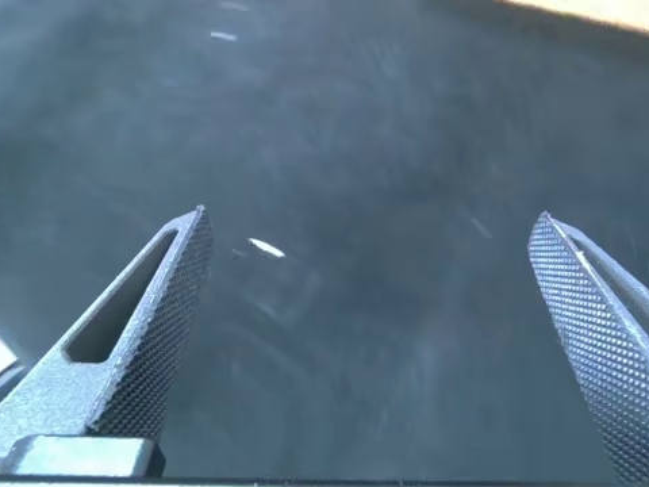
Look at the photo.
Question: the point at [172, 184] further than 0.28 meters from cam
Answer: Yes.

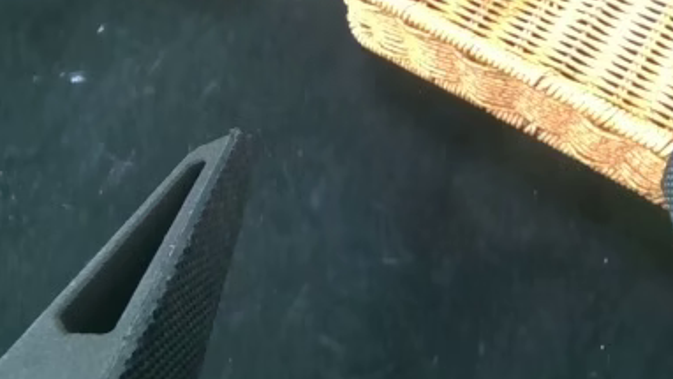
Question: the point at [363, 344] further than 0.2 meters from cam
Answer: Yes.

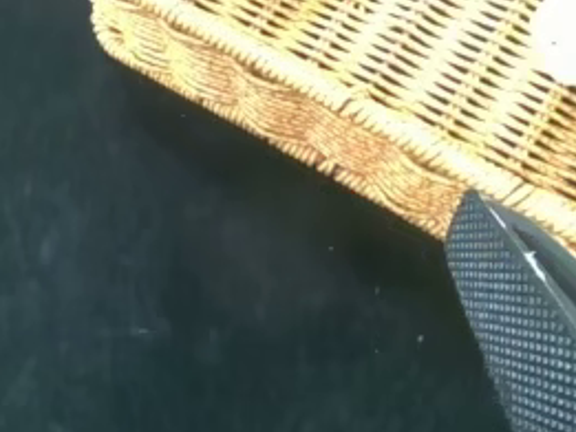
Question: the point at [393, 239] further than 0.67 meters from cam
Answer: No.

